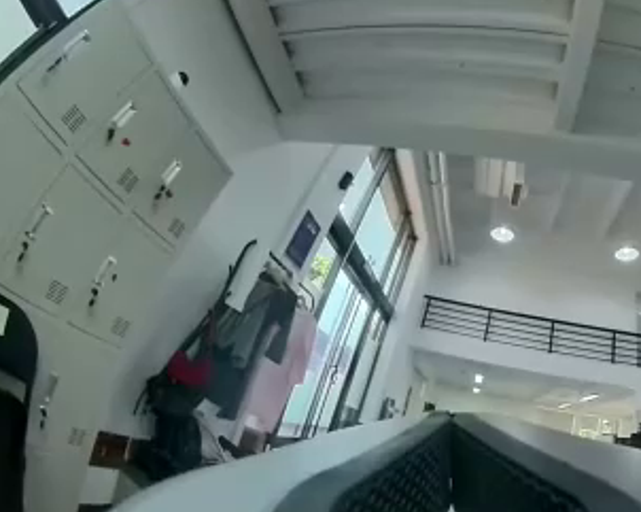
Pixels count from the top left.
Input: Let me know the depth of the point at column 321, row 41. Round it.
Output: 192 centimetres
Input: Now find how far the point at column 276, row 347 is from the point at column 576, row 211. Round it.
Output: 626 centimetres
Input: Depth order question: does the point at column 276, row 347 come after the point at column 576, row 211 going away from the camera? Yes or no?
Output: No
